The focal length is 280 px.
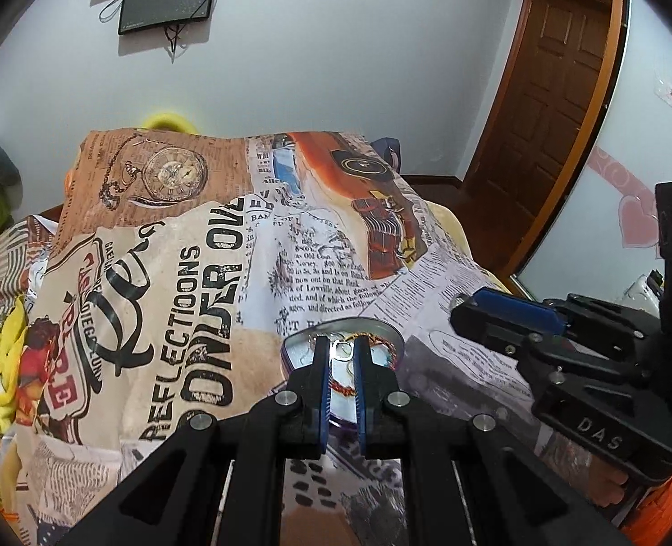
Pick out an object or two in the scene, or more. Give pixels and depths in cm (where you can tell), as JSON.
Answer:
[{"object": "newspaper-print blanket", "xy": [172, 278], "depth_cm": 25.0}, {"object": "purple heart-shaped tin", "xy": [294, 350], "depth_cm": 21.3}, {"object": "red-and-gold bracelet", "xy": [377, 340]}]

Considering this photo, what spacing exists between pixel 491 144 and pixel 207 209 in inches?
81.18

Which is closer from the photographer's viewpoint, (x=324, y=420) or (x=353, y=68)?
(x=324, y=420)

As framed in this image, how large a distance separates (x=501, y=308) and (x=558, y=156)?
1.83 m

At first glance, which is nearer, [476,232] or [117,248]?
[117,248]

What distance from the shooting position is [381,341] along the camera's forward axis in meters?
0.23

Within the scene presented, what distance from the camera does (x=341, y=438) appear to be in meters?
0.18

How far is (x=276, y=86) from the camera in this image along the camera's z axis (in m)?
1.07

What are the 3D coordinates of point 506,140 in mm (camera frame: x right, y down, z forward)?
(1192, -935, 1516)

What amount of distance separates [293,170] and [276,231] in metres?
0.35

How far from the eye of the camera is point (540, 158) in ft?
4.31

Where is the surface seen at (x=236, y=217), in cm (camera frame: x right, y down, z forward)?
(-11.9, -6.6, 31.3)

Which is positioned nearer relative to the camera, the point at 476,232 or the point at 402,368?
the point at 402,368

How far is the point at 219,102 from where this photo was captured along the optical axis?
1010 millimetres

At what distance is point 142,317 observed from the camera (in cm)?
20.6

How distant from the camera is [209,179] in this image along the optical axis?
0.45 metres

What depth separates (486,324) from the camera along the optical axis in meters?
0.12

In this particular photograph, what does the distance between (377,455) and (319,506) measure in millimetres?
113
